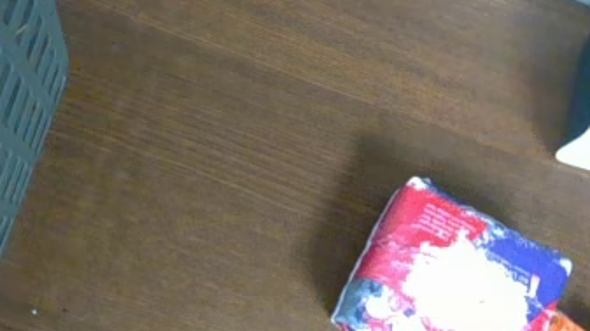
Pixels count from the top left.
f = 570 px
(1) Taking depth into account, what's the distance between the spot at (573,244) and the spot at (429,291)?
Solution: 16.5 centimetres
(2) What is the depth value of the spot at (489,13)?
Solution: 50.5 centimetres
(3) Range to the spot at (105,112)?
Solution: 43.9 centimetres
